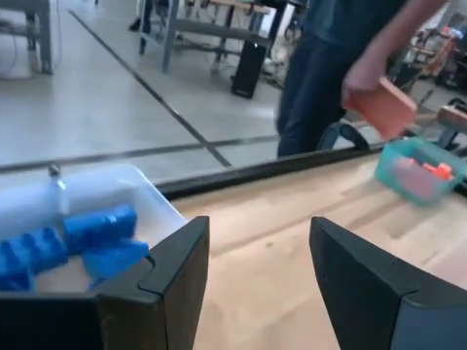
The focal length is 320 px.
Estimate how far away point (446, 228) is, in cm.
53.3
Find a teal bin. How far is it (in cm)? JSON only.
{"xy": [402, 174], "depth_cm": 59.4}
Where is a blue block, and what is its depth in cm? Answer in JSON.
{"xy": [96, 228], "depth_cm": 28.0}
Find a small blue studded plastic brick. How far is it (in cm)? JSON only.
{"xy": [2, 273], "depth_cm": 22.3}
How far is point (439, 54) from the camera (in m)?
4.385
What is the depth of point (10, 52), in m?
2.660
